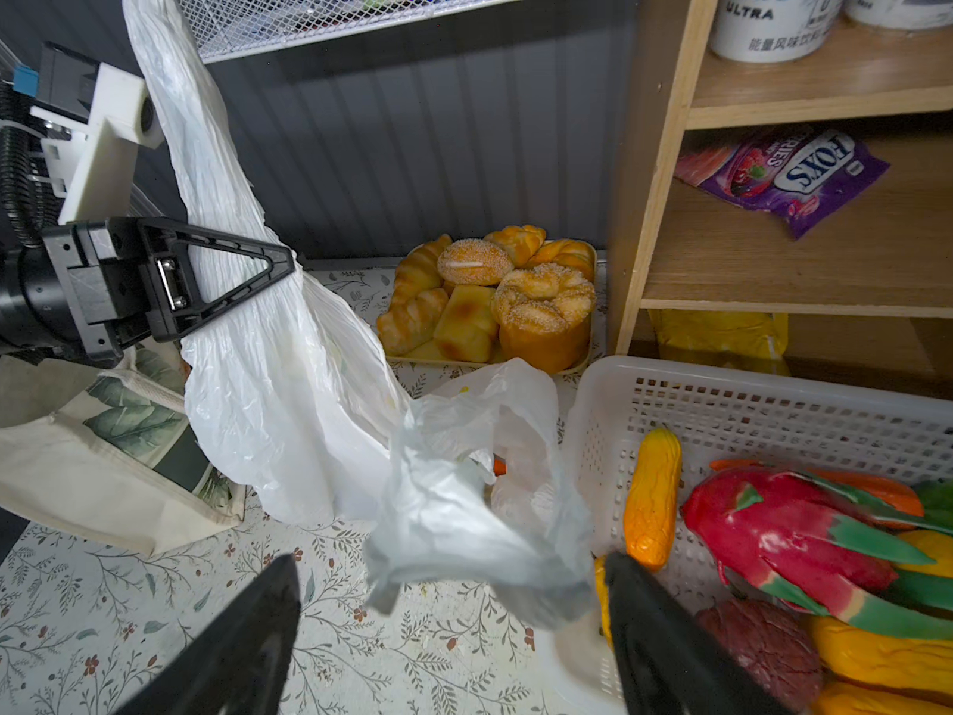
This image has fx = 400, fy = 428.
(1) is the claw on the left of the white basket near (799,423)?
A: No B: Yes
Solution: B
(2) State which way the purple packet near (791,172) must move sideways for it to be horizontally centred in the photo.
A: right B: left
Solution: B
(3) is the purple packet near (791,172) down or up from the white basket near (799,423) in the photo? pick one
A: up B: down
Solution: A
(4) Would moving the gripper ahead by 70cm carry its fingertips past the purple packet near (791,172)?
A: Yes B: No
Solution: A
